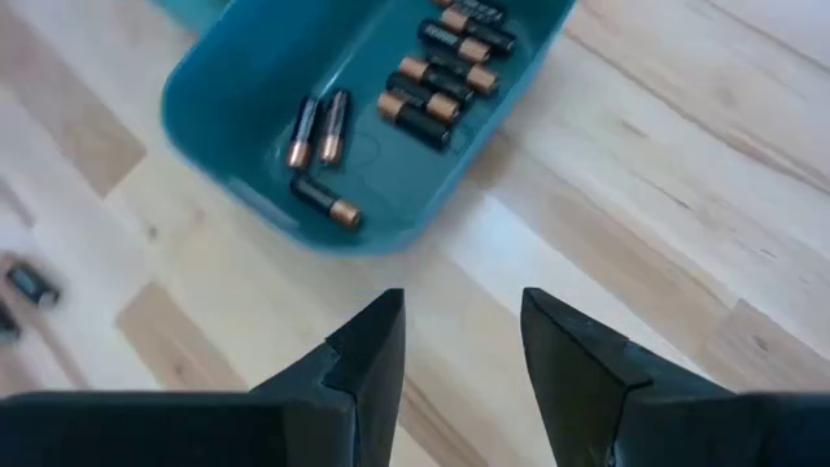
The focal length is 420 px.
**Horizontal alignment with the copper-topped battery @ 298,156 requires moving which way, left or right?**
Left, I think.

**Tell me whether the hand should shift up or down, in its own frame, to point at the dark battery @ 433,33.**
The gripper should go up.

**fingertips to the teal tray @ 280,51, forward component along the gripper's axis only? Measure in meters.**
0.181m forward.

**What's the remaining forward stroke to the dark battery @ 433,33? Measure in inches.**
The dark battery @ 433,33 is 7.7in ahead.

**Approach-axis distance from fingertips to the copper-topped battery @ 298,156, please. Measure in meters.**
Around 0.166m to go.

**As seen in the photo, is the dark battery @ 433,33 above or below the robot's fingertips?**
The dark battery @ 433,33 appears above the robot's fingertips in the photo.

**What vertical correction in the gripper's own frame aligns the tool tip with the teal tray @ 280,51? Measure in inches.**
It's 2.9in up.

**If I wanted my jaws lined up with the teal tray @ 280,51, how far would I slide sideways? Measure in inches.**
About 3.8in to the left, I think.

